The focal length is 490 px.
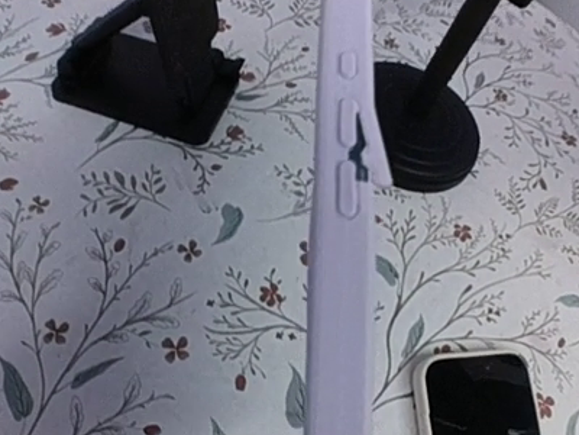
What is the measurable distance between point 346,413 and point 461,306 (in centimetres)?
22.4

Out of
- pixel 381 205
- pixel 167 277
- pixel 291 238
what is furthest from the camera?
pixel 381 205

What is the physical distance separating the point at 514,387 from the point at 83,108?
0.31 metres

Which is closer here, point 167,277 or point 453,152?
point 167,277

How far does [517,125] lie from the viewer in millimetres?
380

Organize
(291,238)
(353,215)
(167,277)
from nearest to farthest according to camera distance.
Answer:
(353,215)
(167,277)
(291,238)

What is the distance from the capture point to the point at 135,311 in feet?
0.79

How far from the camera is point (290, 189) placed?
297 mm

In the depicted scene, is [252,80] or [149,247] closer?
[149,247]

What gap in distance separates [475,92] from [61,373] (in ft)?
1.20

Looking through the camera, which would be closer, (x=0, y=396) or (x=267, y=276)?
(x=0, y=396)

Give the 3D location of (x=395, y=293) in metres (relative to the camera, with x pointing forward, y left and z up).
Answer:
(0.275, -0.061, -0.043)

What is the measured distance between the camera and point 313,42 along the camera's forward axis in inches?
14.65

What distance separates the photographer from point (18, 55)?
31.0 cm

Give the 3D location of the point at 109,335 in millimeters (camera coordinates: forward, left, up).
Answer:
(230, 90, -57)

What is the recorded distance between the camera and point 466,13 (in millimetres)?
253

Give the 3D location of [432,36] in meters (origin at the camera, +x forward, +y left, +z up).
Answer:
(0.415, -0.126, 0.165)

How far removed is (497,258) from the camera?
30.3cm

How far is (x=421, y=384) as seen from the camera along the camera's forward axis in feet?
0.78

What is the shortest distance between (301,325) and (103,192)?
13.5cm

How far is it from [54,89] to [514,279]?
0.33 meters

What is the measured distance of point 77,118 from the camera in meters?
0.29

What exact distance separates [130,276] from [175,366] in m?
0.05
